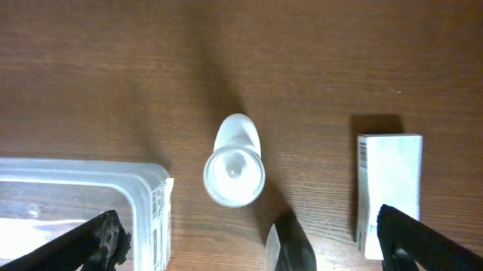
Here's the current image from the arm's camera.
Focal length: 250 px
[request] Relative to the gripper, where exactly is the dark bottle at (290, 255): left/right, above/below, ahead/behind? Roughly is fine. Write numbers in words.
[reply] Four centimetres to the right, ten centimetres down, seven centimetres forward.
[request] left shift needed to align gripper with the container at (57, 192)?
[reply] Yes.
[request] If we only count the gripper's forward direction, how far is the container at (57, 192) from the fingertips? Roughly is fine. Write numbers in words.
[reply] Fourteen centimetres.
